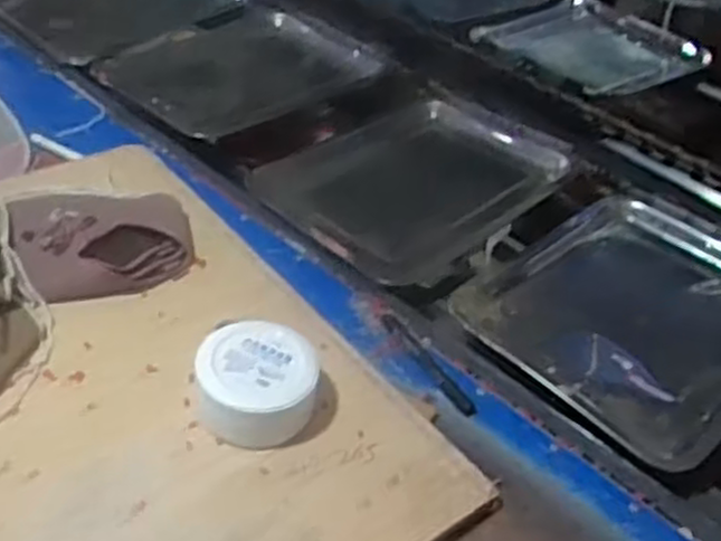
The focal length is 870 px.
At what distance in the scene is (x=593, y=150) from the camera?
46.75 inches

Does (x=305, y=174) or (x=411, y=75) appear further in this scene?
(x=411, y=75)

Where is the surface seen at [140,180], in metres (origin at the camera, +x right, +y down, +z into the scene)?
(-0.254, -0.104, 0.992)

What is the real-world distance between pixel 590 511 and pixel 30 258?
0.567 m

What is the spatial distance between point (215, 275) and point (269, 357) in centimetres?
18.8

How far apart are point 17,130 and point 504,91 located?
0.683 m

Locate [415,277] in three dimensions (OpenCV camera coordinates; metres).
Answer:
(0.058, 0.008, 0.918)

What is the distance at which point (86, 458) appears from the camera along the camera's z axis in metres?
0.696

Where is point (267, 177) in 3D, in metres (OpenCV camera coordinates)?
(-0.113, -0.114, 1.053)

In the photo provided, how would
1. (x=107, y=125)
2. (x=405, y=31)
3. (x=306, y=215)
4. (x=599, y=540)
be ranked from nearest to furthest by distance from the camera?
1. (x=599, y=540)
2. (x=306, y=215)
3. (x=107, y=125)
4. (x=405, y=31)

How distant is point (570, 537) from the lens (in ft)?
2.393

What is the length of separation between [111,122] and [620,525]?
2.610 feet

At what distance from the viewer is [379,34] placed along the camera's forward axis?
4.633 feet

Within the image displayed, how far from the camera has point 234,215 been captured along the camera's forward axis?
3.335ft

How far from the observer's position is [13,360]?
74.8cm

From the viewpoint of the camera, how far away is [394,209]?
101.9 cm

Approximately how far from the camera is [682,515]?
2.489ft

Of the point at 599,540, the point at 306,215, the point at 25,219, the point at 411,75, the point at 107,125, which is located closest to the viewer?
the point at 599,540

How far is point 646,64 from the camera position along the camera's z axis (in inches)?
58.55

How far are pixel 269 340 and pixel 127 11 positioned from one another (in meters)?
0.962

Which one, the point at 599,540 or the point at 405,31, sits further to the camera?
the point at 405,31

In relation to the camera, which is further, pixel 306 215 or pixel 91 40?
pixel 91 40

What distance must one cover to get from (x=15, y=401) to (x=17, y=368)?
35mm
